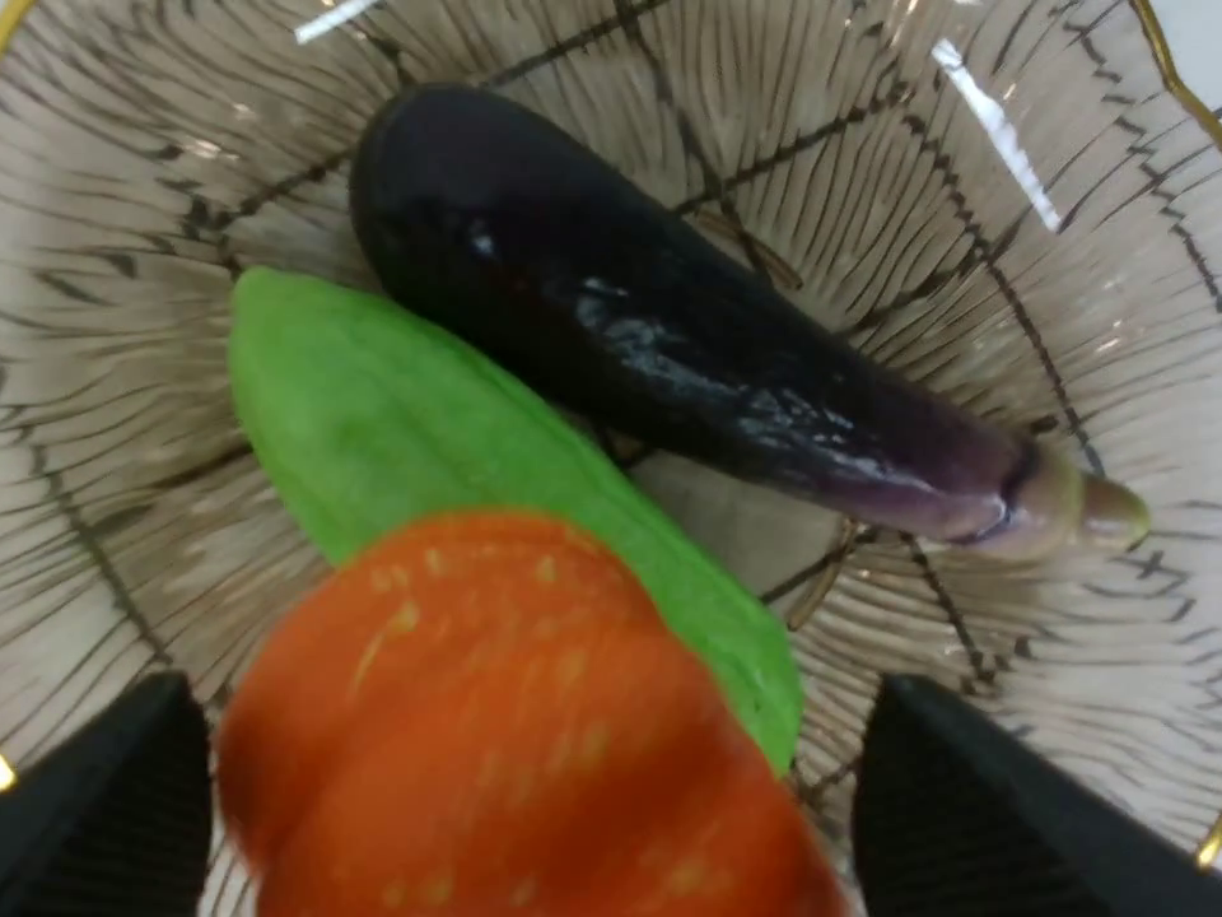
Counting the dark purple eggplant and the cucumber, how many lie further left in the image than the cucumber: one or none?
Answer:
none
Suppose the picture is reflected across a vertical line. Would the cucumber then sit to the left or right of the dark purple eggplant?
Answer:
right
